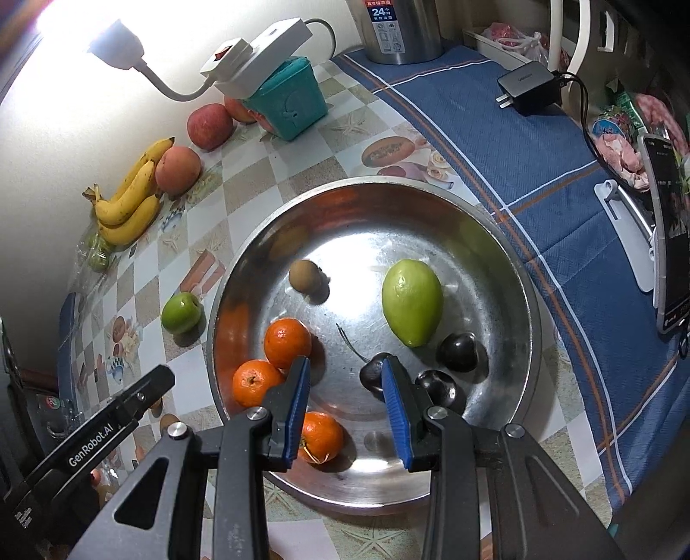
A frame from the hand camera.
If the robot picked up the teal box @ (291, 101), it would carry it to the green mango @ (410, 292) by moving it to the right in the frame.
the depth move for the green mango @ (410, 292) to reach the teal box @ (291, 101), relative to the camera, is farther
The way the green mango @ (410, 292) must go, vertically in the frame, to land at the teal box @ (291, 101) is up.
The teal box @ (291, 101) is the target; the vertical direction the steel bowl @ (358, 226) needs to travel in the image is up.
